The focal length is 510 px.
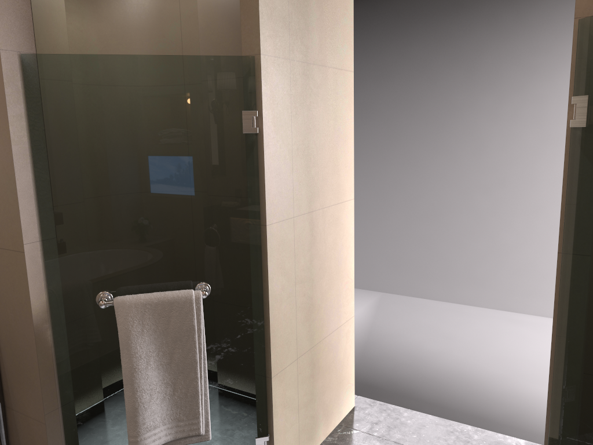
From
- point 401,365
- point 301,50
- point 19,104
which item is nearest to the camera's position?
point 19,104

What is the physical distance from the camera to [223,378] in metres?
4.95

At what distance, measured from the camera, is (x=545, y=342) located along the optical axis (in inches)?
144

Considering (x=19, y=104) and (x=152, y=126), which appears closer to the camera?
(x=19, y=104)

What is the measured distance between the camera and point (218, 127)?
5.29m

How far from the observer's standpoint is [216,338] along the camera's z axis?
500cm

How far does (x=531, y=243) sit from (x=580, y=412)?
1330 mm

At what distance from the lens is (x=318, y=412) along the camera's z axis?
2483mm

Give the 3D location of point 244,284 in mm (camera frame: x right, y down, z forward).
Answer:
(-520, 624, 5151)

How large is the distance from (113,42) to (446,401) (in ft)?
9.16

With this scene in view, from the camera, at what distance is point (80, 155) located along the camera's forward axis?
15.4 ft

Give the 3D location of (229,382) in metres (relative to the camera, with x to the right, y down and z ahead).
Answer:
(-0.64, 1.54, 4.95)

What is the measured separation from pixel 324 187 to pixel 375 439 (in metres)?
1.28

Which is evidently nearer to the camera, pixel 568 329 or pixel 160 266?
pixel 568 329

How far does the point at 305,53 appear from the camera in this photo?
6.99ft

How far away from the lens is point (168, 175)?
517 cm

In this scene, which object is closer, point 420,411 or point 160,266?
point 420,411

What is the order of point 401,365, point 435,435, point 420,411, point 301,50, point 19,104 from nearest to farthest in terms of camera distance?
point 19,104, point 301,50, point 435,435, point 420,411, point 401,365

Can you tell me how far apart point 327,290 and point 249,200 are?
258 centimetres

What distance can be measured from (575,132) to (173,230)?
3.68 m

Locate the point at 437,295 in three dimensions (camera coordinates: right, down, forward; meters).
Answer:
(1.25, 0.65, 4.55)

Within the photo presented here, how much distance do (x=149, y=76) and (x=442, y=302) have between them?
11.7 ft

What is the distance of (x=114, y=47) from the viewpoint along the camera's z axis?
117 inches
